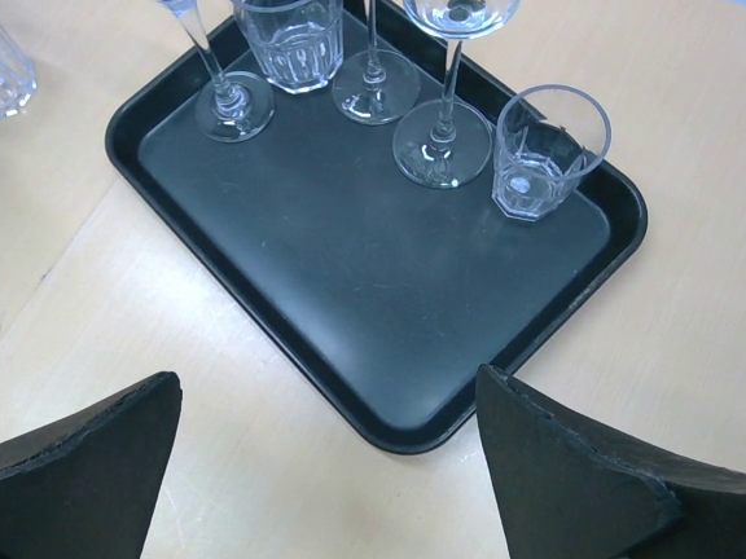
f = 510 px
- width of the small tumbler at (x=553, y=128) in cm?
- 8.4 cm
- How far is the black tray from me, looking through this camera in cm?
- 35.4 cm
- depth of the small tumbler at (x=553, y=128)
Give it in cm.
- 32.0 cm
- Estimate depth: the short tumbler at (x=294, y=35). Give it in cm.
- 35.0 cm
